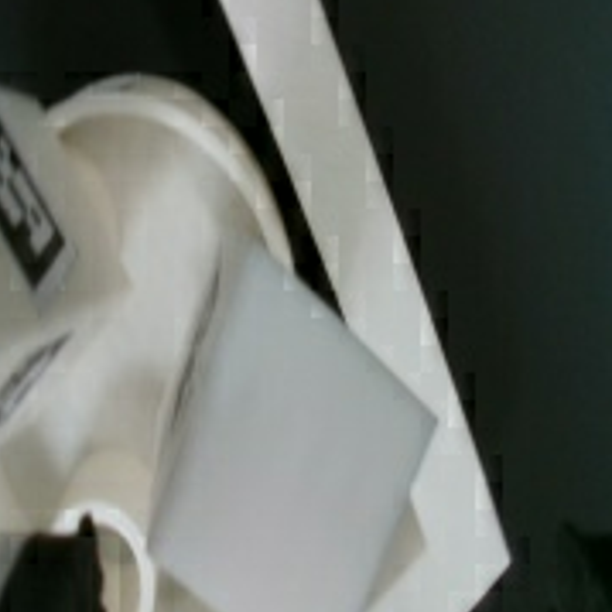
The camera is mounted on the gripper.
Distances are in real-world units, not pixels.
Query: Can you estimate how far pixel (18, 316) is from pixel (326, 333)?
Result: approx. 5 centimeters
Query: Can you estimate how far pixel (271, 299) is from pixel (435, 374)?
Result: approx. 9 centimeters
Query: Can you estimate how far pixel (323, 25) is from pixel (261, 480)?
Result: approx. 7 centimeters
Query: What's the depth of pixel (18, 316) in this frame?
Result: approx. 9 centimeters
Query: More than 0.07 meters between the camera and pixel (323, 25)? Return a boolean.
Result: true
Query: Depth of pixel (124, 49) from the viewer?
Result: approx. 16 centimeters
